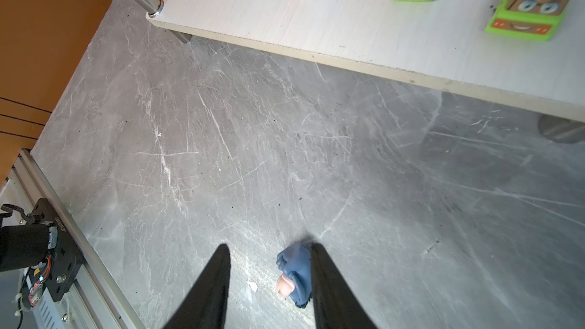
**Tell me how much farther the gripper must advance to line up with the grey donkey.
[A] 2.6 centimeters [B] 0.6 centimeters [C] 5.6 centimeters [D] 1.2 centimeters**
C

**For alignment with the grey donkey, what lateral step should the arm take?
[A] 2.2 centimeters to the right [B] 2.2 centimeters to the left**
A

